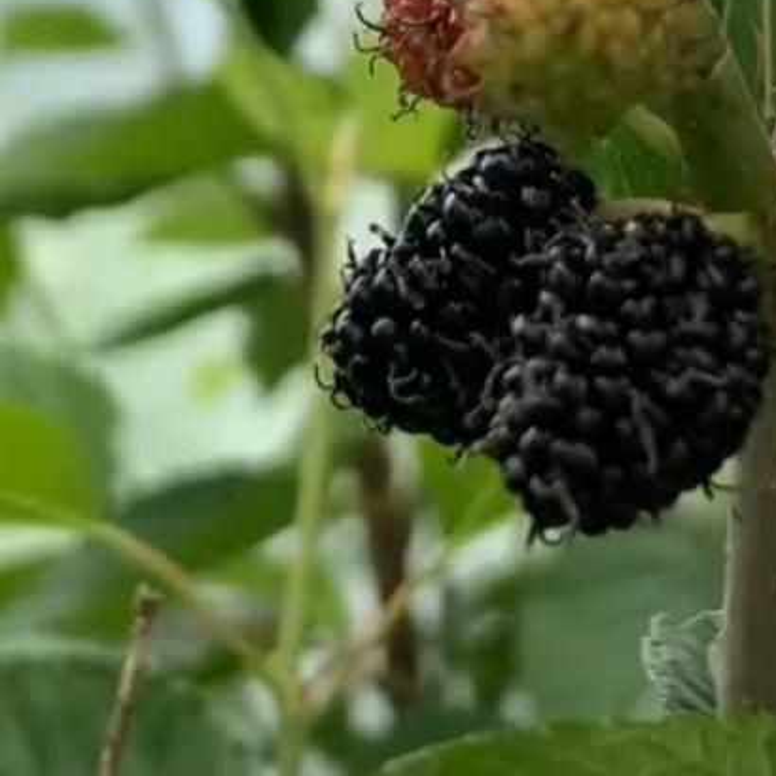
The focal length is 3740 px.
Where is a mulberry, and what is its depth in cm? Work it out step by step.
Location: (625, 373)
Edge pixels: (534, 532), (712, 233)
Size in pixels = √((712 - 534)² + (532 - 233)²) = 348 px
Real size ≈ 2.3 cm
Distance from the camera = focal length × real size / size in pixels = 3740 × 2.3 / 348 = 24.7 cm
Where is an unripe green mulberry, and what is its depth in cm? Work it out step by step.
Location: (583, 35)
Edge pixels: (455, 48), (712, 23)
Size in pixels = √((712 - 455)² + (48 - 23)²) = 258 px
Real size ≈ 1.7 cm
Distance from the camera = focal length × real size / size in pixels = 3740 × 1.7 / 258 = 24.6 cm
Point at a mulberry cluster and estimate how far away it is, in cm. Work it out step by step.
Location: (555, 339)
Edge pixels: (347, 271), (756, 407)
Size in pixels = √((756 - 347)² + (407 - 271)²) = 431 px
Real size ≈ 2.9 cm
Distance from the camera = focal length × real size / size in pixels = 3740 × 2.9 / 431 = 25.2 cm
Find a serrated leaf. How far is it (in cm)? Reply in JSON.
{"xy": [684, 661], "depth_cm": 31.1}
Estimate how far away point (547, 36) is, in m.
0.24
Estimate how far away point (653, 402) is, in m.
0.24
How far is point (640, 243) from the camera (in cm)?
25.2
